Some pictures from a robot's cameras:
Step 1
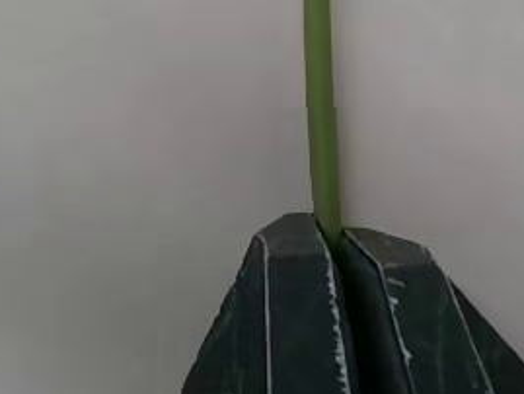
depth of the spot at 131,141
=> 4.3 inches
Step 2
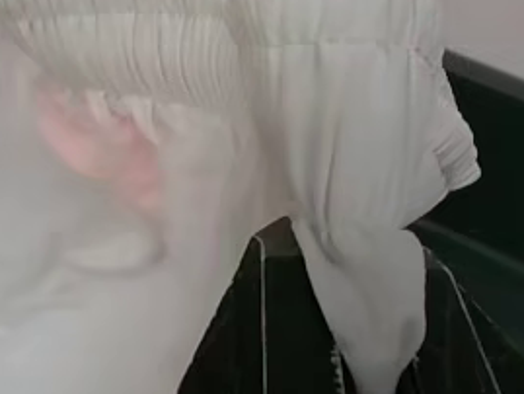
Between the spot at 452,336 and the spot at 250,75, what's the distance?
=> 1.2 inches
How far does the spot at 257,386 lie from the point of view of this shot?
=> 2.5 inches
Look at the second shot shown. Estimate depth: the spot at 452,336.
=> 2.6 inches
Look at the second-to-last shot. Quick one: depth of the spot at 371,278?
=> 2.9 inches
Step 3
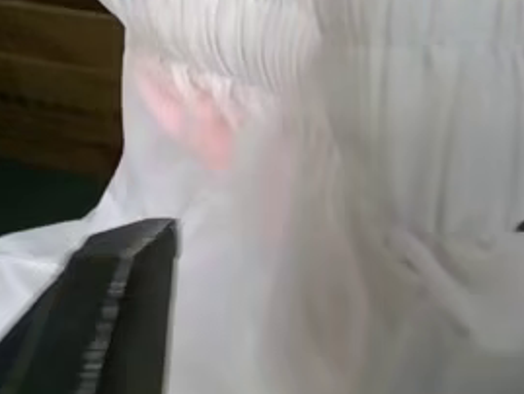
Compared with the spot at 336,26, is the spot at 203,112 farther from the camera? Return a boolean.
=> True
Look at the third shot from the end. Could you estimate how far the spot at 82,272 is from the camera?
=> 4.1 inches
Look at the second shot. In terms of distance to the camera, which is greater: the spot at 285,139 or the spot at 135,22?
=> The spot at 135,22
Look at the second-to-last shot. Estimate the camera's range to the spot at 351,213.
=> 2.8 inches
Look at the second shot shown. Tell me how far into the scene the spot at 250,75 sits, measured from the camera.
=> 2.9 inches
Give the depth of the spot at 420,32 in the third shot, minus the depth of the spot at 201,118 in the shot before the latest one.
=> -1.2 inches
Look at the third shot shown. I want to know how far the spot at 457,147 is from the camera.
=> 3.2 inches
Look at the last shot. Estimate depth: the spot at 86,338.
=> 2.7 inches
